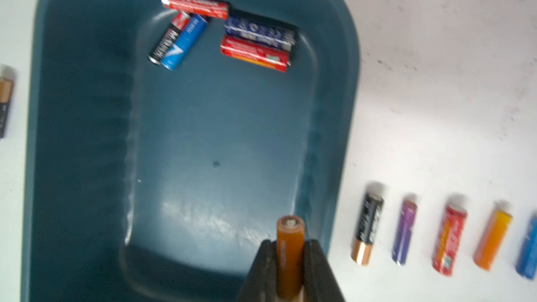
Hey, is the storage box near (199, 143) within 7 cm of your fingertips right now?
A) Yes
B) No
B) No
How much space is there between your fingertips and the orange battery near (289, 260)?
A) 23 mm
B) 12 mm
B) 12 mm
